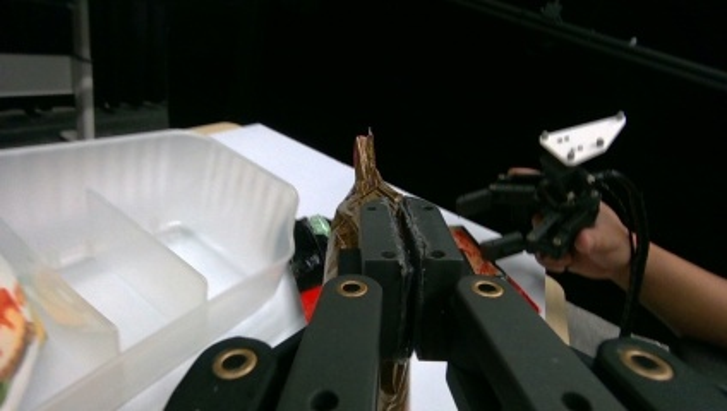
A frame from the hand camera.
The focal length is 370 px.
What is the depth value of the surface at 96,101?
1944 millimetres.
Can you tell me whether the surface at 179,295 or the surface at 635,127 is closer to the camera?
The surface at 179,295.
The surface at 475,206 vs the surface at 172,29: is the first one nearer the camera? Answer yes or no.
Yes.
